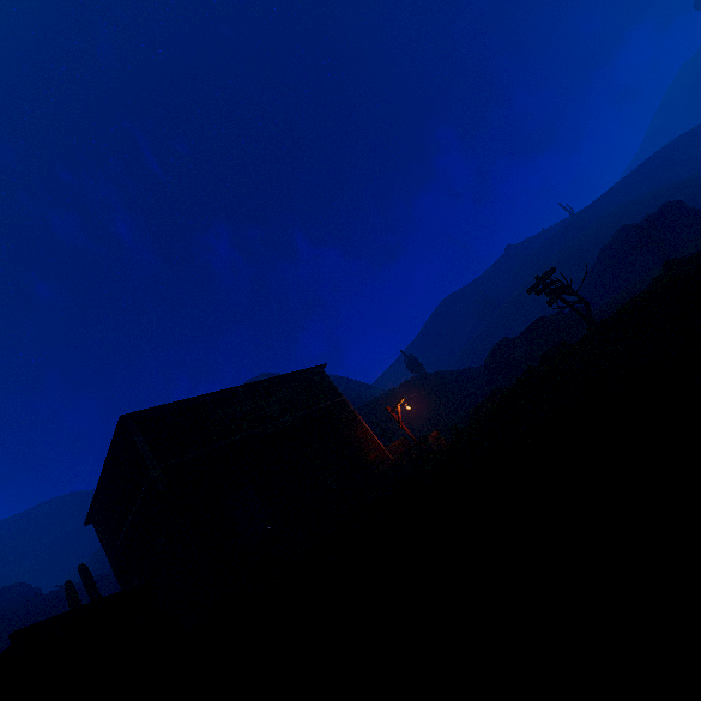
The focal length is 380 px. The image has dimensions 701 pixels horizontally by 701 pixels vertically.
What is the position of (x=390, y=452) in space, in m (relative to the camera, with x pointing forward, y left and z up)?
(19.06, -1.95, -5.14)

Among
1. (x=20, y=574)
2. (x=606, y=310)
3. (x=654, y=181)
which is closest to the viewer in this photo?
(x=606, y=310)

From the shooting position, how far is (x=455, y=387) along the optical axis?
38288 millimetres

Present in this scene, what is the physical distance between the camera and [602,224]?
200ft

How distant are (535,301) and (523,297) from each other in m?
2.92

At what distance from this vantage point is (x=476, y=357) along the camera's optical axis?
70018 millimetres

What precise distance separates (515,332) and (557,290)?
49.5 meters

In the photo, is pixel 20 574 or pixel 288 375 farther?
pixel 20 574

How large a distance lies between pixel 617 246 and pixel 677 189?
28698mm

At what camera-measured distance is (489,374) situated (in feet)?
113

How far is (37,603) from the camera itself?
32.3m

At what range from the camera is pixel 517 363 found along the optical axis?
99.8 feet

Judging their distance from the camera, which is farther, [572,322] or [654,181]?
[654,181]

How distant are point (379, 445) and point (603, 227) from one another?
60.1 m

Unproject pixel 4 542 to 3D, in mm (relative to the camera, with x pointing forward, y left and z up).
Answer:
(76477, 72002, -39965)

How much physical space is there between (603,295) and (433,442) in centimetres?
3349

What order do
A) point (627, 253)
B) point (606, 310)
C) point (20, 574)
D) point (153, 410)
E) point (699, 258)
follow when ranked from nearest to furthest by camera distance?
point (153, 410) → point (699, 258) → point (606, 310) → point (627, 253) → point (20, 574)

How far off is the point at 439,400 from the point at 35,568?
82.6 meters

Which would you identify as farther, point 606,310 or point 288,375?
point 606,310

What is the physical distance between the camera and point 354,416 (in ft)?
63.5

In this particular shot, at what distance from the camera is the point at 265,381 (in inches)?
689

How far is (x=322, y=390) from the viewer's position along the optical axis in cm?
1950

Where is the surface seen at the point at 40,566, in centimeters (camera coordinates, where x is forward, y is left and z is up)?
(6964, 5876, -4092)
